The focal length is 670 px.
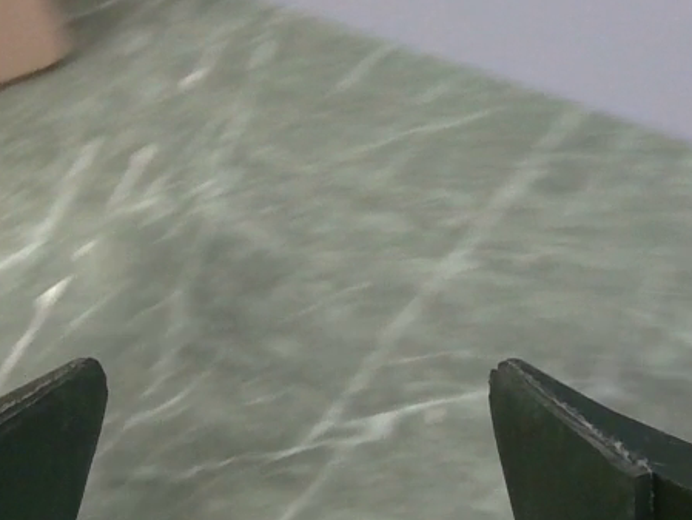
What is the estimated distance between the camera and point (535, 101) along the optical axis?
504 millimetres

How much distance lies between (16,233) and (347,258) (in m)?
0.23

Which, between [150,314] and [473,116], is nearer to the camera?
[150,314]

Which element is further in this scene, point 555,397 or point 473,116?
point 473,116

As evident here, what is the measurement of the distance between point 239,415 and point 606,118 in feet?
1.10

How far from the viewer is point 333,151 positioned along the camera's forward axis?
0.48m

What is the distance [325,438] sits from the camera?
399 mm

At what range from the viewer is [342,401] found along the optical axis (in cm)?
40.9

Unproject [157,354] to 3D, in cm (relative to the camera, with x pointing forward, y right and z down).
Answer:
(42.2, -12.1, 6.0)

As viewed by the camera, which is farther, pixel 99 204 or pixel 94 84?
pixel 94 84

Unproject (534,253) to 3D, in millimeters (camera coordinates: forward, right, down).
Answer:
(451, 125, -4)

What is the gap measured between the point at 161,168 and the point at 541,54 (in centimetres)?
28.3

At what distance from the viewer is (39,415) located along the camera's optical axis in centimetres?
11.3

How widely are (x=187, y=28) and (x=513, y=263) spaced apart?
31.4 cm

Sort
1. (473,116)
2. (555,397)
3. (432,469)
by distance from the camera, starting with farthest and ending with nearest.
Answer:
(473,116) > (432,469) > (555,397)

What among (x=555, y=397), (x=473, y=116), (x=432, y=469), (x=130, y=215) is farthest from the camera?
(x=473, y=116)

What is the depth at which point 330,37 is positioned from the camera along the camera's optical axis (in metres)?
0.53

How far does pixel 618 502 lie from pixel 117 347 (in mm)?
384

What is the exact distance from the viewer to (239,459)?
39.4 centimetres

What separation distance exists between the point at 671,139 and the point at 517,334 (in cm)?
19.3

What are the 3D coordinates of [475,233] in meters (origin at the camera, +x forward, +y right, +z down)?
(0.457, 0.087, -0.017)

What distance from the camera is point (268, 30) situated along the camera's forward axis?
1.752ft

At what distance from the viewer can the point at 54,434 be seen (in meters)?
0.12
